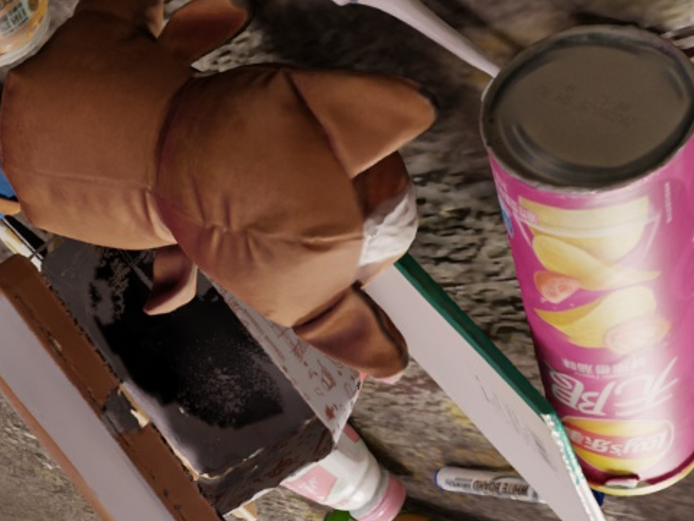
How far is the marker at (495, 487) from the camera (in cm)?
82.3
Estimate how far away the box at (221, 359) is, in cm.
79.6
